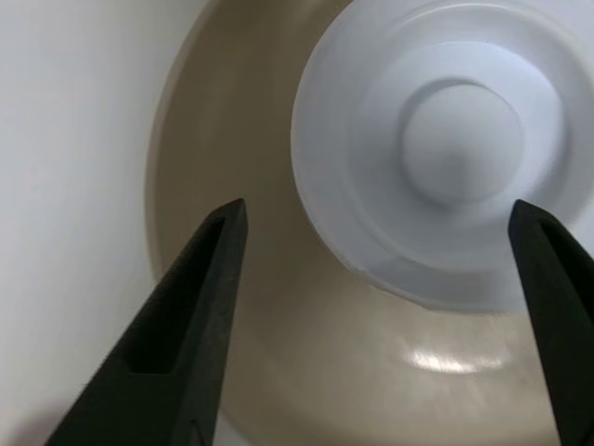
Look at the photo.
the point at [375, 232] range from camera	18 cm
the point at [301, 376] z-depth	20 cm
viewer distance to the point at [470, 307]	18 cm
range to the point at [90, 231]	21 cm
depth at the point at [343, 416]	19 cm
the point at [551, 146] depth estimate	18 cm
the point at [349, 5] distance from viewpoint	19 cm
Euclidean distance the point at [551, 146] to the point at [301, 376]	13 cm
